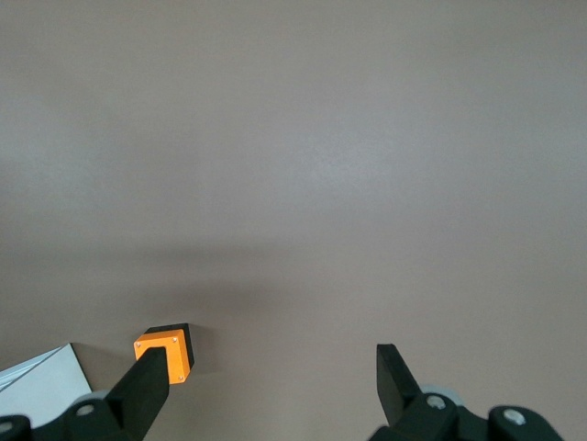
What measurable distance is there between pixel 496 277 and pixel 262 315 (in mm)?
421

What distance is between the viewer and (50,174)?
59.9 cm

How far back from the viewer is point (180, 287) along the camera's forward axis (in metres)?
0.619

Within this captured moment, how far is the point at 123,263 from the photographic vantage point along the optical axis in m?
0.614

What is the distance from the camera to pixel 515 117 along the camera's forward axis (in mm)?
607

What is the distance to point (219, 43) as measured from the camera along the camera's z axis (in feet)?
1.931

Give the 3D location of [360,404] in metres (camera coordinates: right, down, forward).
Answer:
(0.118, 0.332, 0.642)

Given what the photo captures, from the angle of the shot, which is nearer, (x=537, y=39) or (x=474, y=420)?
(x=474, y=420)

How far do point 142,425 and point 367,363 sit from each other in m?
0.575

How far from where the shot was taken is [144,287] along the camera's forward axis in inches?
24.31

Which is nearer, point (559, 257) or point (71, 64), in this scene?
point (71, 64)

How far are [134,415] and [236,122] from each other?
0.536 meters

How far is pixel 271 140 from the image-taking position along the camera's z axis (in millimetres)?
603

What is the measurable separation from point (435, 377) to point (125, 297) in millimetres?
572

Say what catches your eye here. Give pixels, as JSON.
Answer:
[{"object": "orange cube", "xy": [170, 353]}]

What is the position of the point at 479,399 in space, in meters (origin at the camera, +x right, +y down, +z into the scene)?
(0.336, 0.325, 0.645)

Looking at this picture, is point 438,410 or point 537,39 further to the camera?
point 537,39

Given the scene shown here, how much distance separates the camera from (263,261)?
2.029 ft
